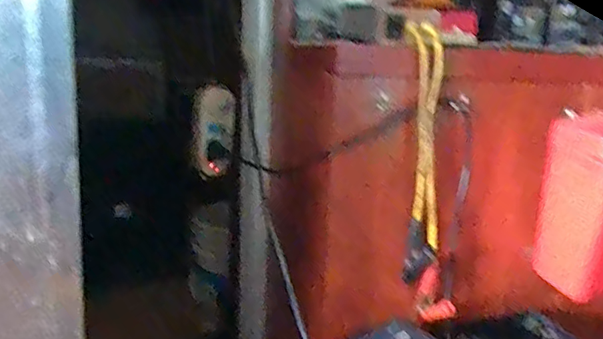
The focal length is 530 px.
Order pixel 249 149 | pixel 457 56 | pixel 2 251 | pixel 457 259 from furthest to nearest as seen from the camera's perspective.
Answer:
1. pixel 249 149
2. pixel 457 259
3. pixel 457 56
4. pixel 2 251

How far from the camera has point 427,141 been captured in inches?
25.23

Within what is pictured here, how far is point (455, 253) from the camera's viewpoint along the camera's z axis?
28.32 inches

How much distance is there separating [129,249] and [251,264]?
0.259 metres

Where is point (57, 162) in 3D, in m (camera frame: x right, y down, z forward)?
(-0.170, -0.005, 0.370)

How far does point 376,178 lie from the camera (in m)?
0.650

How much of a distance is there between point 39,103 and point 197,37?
0.527 m

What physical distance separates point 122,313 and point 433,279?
26.14 inches

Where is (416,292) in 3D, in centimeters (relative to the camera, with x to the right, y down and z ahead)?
(14.8, 15.8, 67.9)

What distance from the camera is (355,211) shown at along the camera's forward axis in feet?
2.140

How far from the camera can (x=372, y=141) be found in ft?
2.086

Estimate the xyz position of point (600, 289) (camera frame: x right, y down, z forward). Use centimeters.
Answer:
(39.2, 15.8, 69.0)

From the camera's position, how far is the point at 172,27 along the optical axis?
0.807 m

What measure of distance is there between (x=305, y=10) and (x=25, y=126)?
1.549 feet

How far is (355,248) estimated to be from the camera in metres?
0.660

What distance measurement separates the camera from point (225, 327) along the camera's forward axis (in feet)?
2.946

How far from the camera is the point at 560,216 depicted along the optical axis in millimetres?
701

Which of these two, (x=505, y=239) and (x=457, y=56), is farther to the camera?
(x=505, y=239)

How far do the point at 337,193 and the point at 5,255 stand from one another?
368 millimetres

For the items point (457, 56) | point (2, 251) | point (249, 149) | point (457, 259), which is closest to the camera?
point (2, 251)

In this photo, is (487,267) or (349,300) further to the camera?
(487,267)

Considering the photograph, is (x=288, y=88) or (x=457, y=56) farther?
(x=288, y=88)

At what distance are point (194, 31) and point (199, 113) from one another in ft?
0.489
